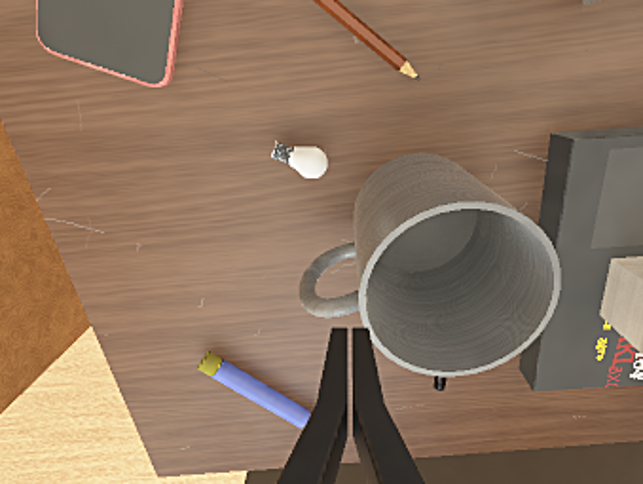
(1) Quick one: depth of the bulb @ [302, 160] (centimeters)? Number only.
Solution: 24.2
(2) Which is farther out, the marker @ [253, 390] or the box @ [626, 221]?
Solution: marker
(3) From where this photo was taken, how far away is the spot at [598, 122] (centimeters)? Number only.
Solution: 23.8
(4) Compute the depth of the mug @ [440, 270] in camera coordinates. Answer in centimeters. Number only.
Solution: 27.4
